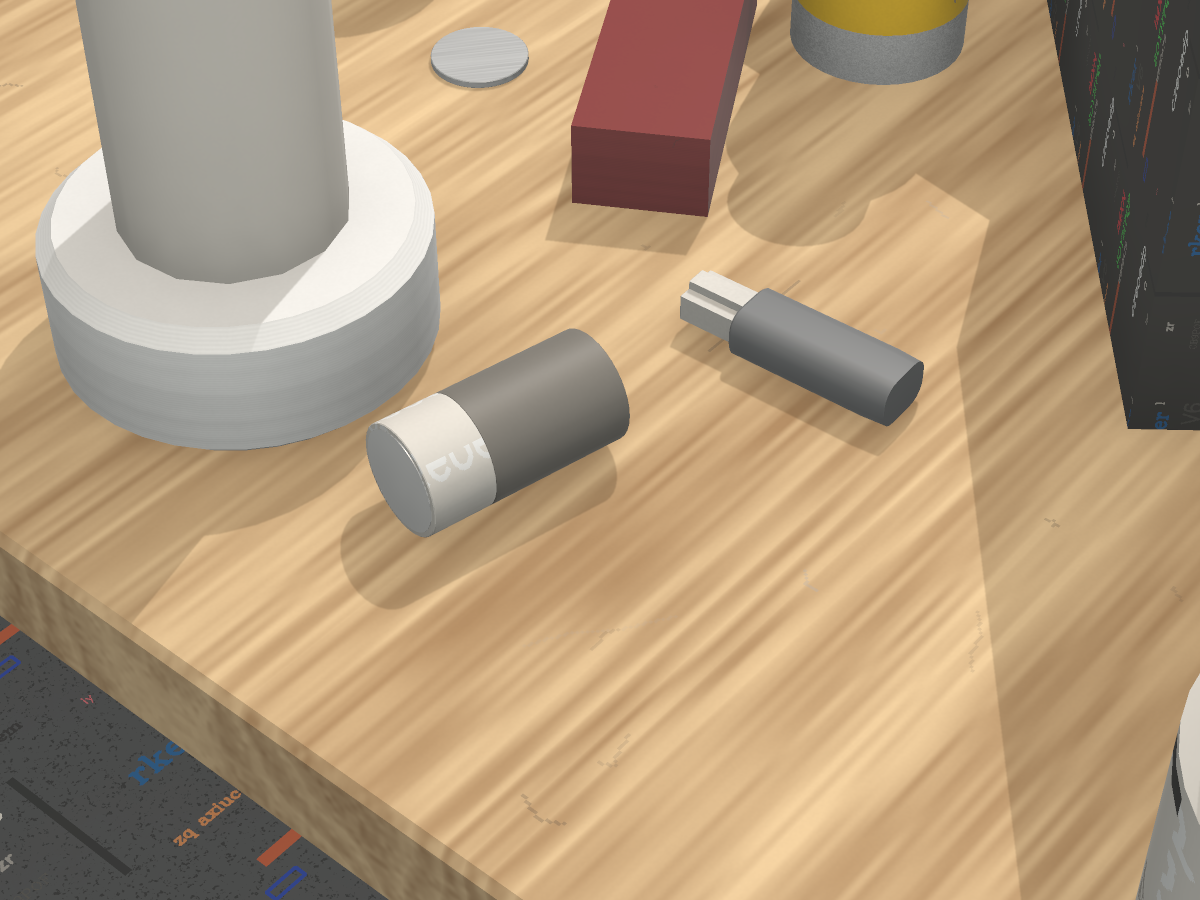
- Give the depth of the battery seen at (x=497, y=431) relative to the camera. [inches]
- 19.2 inches
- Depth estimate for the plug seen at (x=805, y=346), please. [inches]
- 20.6 inches
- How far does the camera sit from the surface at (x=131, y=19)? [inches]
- 18.2 inches
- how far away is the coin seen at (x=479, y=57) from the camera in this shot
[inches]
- 24.5 inches
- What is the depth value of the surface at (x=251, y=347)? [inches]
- 19.5 inches
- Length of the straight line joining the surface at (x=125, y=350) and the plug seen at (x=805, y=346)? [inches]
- 5.7 inches
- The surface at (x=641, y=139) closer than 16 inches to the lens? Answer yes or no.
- No
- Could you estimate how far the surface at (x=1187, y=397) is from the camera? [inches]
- 20.2 inches
